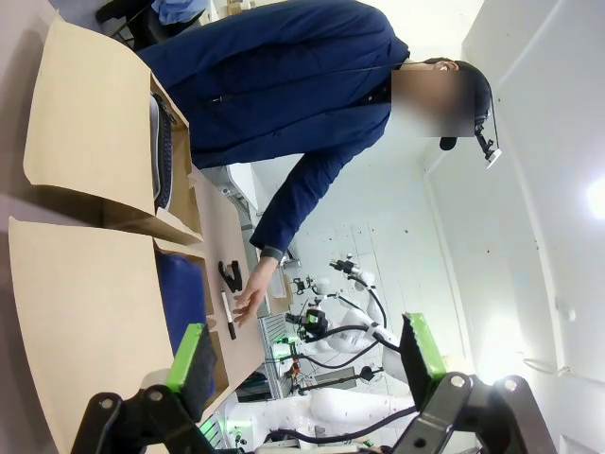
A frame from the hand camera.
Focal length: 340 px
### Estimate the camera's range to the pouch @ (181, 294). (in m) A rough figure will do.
0.41 metres

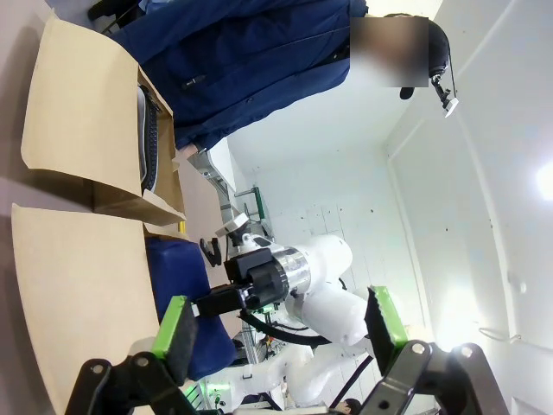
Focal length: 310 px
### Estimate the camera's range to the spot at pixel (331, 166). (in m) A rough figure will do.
3.78 metres

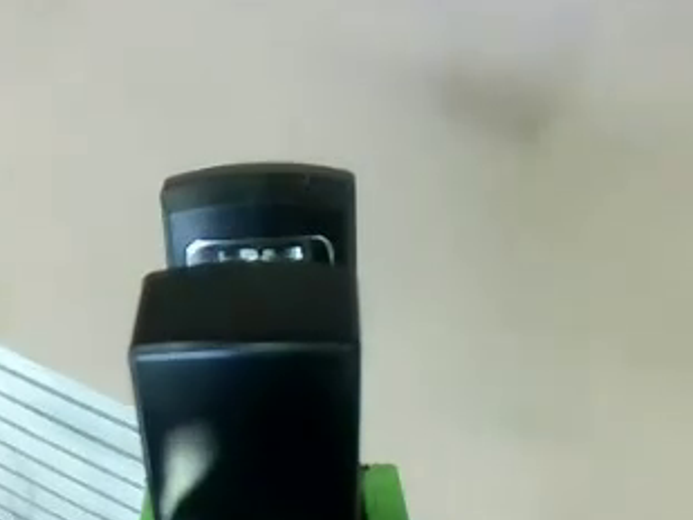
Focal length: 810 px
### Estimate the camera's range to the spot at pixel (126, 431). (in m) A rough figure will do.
0.57 metres

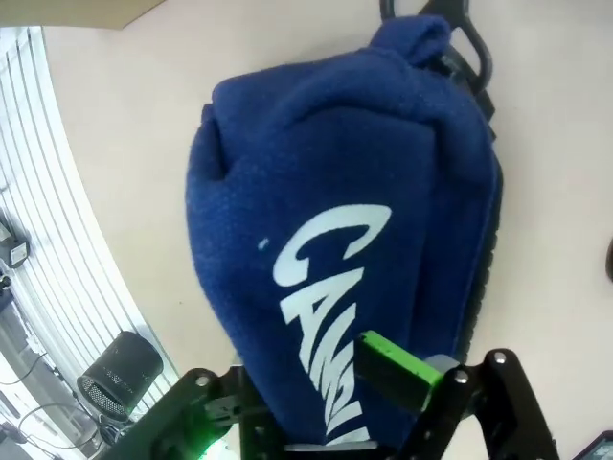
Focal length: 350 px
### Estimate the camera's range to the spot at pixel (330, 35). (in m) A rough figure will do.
0.11 metres

